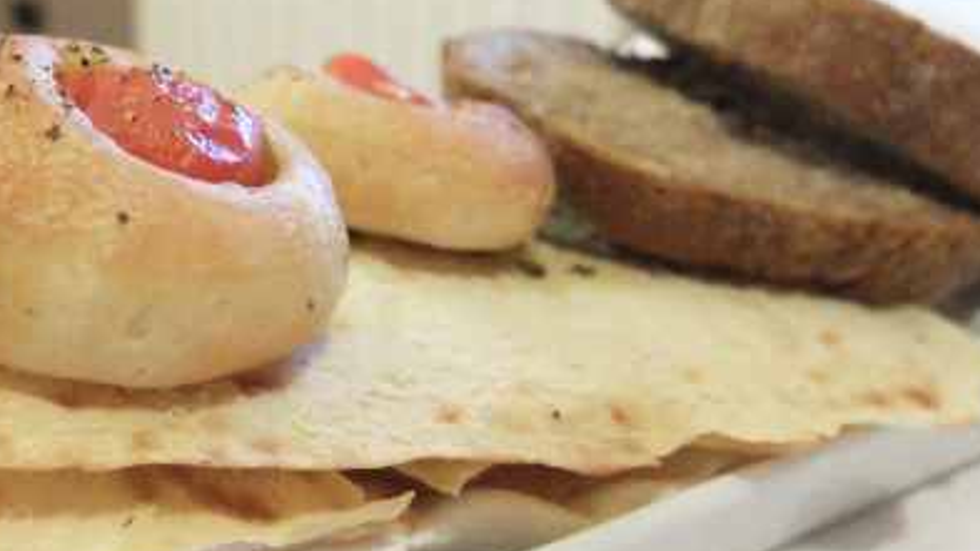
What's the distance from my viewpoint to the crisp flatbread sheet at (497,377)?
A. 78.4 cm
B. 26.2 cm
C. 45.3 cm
B
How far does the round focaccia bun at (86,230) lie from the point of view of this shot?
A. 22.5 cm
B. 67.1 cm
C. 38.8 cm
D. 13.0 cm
A
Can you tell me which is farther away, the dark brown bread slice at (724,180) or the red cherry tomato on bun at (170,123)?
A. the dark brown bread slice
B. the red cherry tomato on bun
A
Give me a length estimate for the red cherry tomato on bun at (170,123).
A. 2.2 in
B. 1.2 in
B
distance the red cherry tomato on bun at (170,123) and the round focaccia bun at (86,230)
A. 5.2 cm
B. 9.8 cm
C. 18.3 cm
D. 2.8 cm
D
